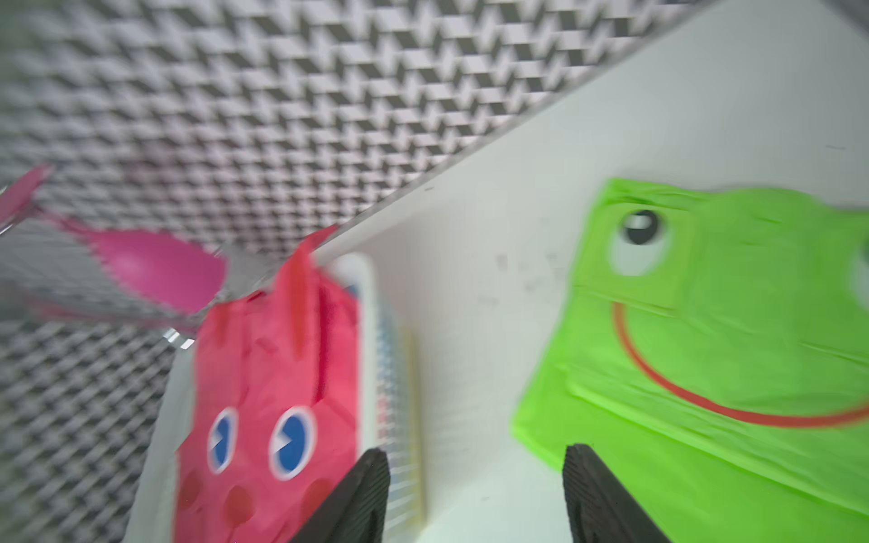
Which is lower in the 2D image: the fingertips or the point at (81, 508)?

In the 2D image, the point at (81, 508) appears lower than the fingertips.

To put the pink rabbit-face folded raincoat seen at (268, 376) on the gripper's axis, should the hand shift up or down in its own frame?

Go down.

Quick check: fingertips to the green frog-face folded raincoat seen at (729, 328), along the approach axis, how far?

Roughly 3.9 in.

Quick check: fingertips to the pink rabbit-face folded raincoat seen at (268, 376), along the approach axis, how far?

Roughly 5.9 in.

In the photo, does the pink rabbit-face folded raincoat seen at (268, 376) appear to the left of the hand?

yes

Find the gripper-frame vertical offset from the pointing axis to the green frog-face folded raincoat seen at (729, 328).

Shift 1.0 in down.

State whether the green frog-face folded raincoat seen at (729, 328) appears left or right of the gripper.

Right, I think.

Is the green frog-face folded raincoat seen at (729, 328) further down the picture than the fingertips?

No.

